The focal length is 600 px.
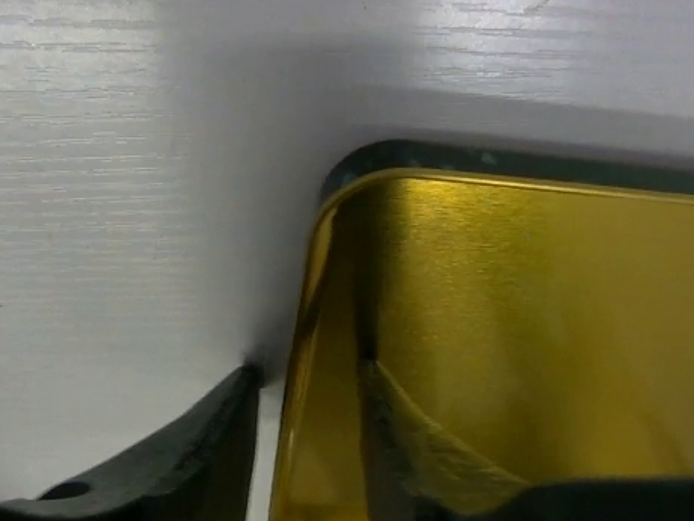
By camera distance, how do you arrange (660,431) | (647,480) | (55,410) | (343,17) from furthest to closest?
1. (660,431)
2. (55,410)
3. (343,17)
4. (647,480)

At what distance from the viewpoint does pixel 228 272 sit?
124mm

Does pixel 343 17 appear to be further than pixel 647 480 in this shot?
Yes

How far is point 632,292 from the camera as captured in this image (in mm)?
134

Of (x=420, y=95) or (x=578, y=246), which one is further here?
(x=578, y=246)

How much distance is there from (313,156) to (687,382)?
122 mm

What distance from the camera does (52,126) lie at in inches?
3.90

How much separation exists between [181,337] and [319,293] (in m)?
0.04

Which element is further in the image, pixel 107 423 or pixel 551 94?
pixel 107 423

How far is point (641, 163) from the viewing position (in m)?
0.11

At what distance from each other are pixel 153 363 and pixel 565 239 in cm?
9.7

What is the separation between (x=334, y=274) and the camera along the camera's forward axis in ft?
0.40

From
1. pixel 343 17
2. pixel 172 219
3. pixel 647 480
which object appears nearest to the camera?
pixel 647 480

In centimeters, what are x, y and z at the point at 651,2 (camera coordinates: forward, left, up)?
(9.4, -4.6, 3.9)

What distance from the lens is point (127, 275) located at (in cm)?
12.2

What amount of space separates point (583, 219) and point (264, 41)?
0.07 meters

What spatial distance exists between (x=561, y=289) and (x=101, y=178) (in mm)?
96

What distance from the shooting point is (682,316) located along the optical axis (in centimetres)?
14.0

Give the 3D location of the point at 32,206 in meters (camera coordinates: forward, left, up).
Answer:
(0.109, 0.058, 0.010)

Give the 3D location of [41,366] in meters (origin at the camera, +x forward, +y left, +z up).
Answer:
(0.139, 0.074, -0.025)

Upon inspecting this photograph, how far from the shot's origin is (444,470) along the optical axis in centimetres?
8.0

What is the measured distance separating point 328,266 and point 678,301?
8.1 centimetres

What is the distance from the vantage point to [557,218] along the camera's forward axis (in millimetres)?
117
